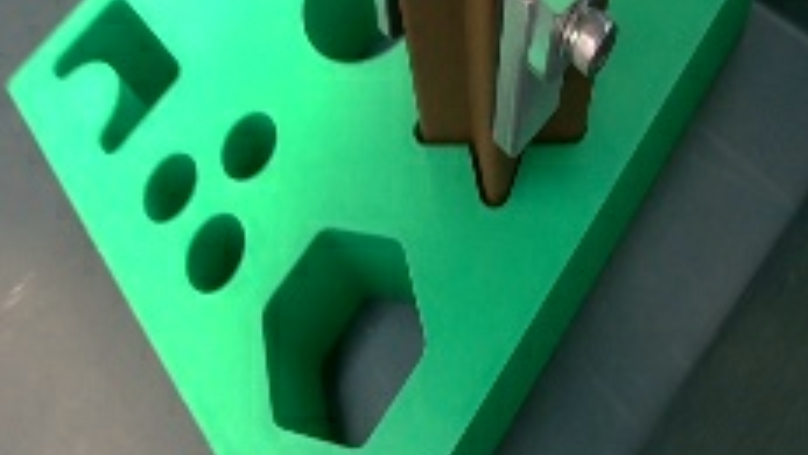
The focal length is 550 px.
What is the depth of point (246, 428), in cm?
15.6
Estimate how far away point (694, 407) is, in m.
0.172
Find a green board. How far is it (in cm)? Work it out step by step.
Position in the image: (225, 117)
Edges: (75, 10), (576, 310)
Apparent size = √((576 − 75)² + (310 − 10)²) = 584 px
True size ≈ 22.7 cm
Depth = focal length × true size ÷ apparent size = 550 × 22.7 ÷ 584 = 21.4 cm
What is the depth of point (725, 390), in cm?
16.8
